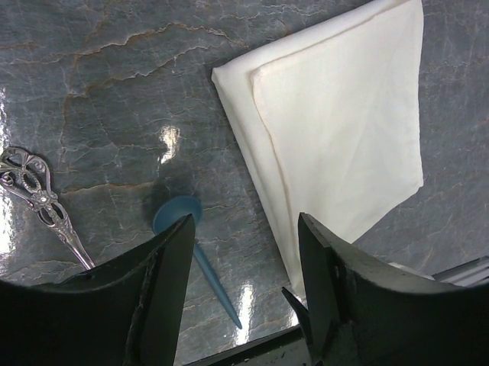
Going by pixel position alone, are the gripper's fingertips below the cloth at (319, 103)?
yes
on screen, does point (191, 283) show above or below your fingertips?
below
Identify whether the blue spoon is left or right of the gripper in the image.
left
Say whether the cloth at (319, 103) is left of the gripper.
no
